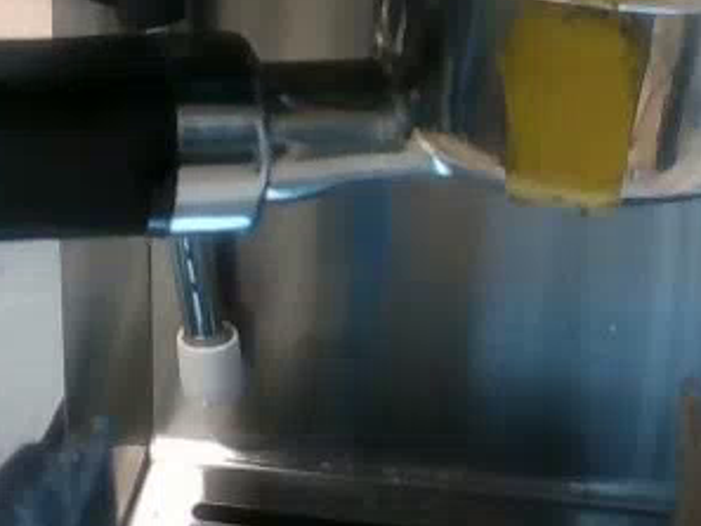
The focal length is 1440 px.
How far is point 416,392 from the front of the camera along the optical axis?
0.303 m

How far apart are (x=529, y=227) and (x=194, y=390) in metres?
0.077

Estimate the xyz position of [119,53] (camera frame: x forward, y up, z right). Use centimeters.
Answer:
(19.3, 2.8, -3.1)

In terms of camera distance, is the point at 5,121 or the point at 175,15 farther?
the point at 175,15

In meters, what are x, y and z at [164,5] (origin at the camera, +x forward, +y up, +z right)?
(0.253, 0.045, -0.033)

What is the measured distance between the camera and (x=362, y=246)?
286 mm

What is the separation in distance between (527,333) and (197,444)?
0.078 metres

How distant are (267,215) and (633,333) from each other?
77 mm

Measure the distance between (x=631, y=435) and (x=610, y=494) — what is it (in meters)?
0.015

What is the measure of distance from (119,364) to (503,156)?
0.473ft

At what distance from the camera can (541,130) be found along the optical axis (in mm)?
186

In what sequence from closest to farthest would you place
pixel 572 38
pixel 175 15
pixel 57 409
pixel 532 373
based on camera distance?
pixel 572 38, pixel 175 15, pixel 532 373, pixel 57 409

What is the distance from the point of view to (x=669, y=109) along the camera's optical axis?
182mm

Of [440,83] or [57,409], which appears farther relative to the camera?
[57,409]

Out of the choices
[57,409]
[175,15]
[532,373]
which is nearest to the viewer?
[175,15]

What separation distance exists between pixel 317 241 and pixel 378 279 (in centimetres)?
1.5

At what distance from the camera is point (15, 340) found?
0.367 m

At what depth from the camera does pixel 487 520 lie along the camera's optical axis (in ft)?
0.996

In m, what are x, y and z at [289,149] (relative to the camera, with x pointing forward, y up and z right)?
(0.199, 0.016, -0.009)

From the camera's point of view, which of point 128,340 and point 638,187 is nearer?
point 638,187

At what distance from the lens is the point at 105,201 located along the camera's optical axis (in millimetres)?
191

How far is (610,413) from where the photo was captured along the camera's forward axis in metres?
0.301

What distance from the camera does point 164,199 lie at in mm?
194
